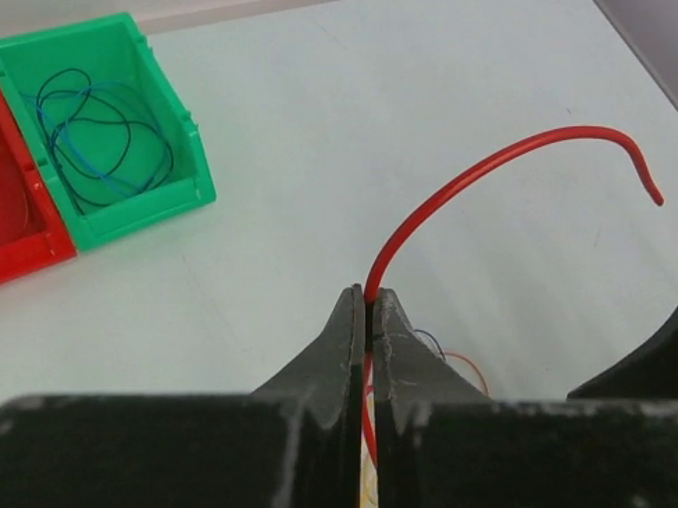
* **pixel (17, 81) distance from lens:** 48.2cm
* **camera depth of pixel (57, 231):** 43.4cm
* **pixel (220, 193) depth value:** 52.5cm
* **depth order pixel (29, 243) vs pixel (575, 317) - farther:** pixel (575, 317)
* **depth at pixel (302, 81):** 59.6cm
